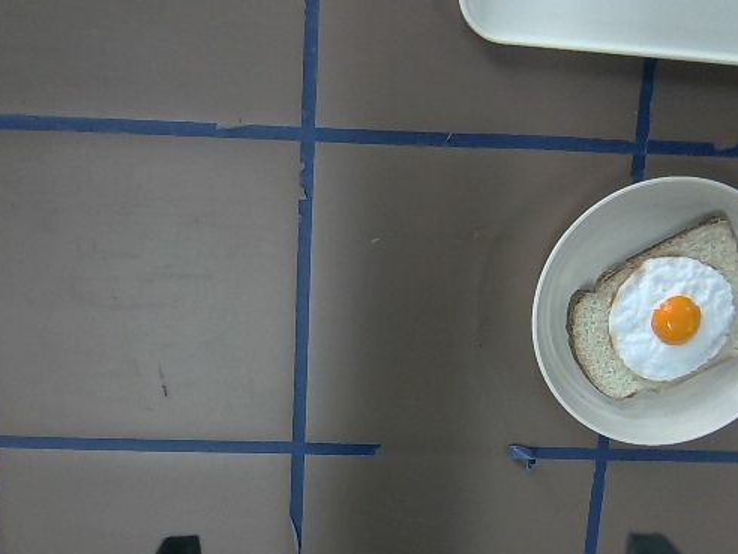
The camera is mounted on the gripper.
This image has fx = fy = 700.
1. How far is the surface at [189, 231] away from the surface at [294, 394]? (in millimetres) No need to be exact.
144 millimetres
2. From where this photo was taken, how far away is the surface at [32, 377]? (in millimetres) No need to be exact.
513 millimetres
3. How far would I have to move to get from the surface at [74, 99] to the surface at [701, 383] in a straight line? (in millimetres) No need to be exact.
506 millimetres
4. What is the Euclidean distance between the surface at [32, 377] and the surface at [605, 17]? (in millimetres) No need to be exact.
488 millimetres
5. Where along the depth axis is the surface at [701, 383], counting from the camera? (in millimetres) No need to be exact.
537 millimetres
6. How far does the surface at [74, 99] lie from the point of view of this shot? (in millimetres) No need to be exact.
482 millimetres
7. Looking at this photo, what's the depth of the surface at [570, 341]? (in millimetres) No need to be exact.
519 millimetres
